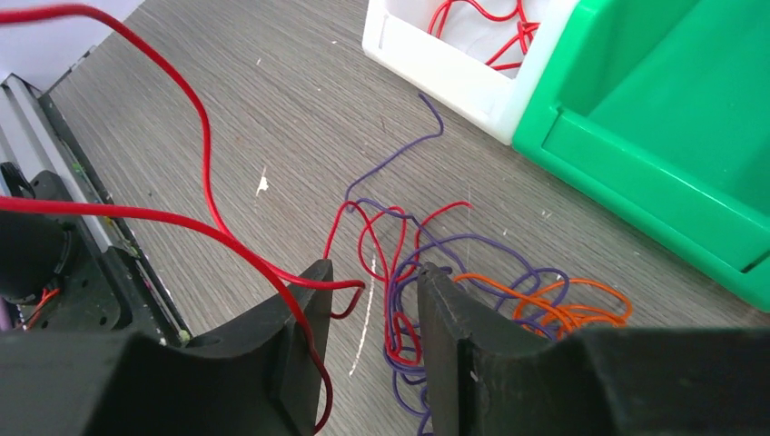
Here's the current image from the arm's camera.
For alignment with the white plastic bin at x=485, y=94, the direction of travel is right.
The gap between the jaw tips and the green plastic bin at x=646, y=124 is about 16.8 cm.
The fingertips would draw level with the white plastic bin at x=485, y=94 after a forward move of 9.5 cm.
